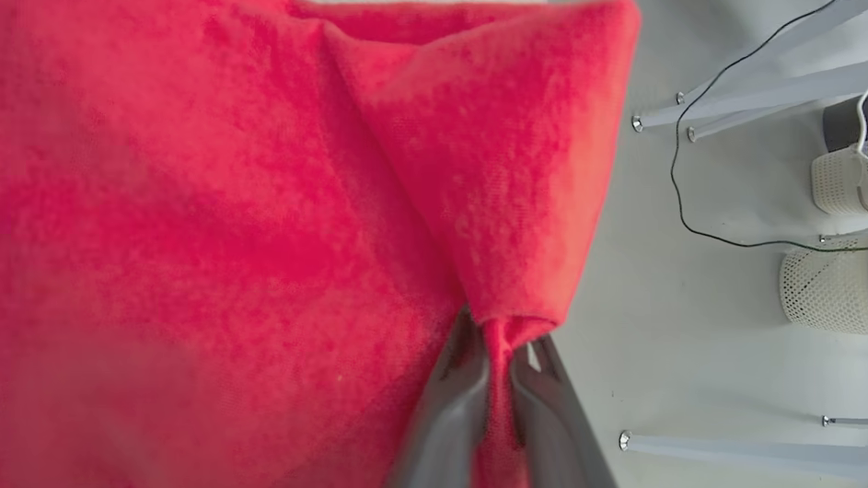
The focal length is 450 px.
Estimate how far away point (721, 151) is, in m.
1.254
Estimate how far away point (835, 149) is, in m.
1.650
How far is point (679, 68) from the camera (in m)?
1.193
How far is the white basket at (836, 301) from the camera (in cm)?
129.9
